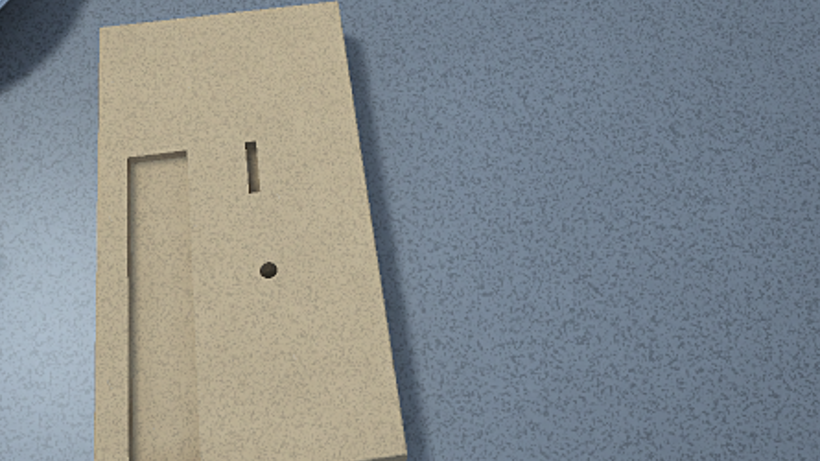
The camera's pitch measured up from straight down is 25°.
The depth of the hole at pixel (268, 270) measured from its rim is 0.8 cm.
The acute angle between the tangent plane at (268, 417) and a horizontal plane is 0°.
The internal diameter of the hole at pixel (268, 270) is 0.6 cm.
